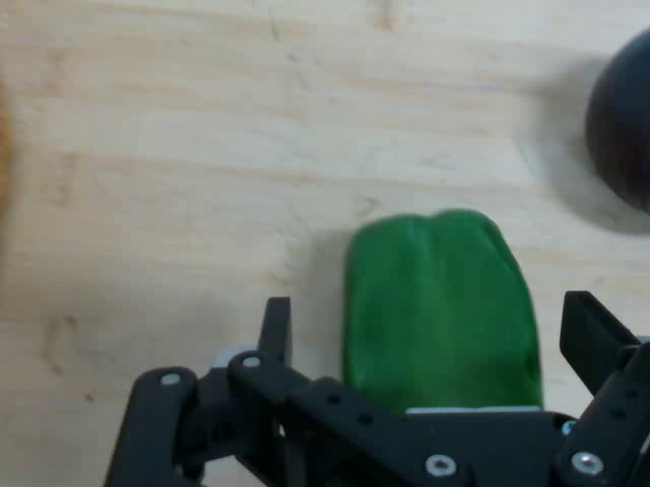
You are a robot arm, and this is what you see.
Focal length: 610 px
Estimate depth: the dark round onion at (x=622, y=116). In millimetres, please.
224
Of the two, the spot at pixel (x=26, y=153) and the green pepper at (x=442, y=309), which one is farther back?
spot at pixel (x=26, y=153)
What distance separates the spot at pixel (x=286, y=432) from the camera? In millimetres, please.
121
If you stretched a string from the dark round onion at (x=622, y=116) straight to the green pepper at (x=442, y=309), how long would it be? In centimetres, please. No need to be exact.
11
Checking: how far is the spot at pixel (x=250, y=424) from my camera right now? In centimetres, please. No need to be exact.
14
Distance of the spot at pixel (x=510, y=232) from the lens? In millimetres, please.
250
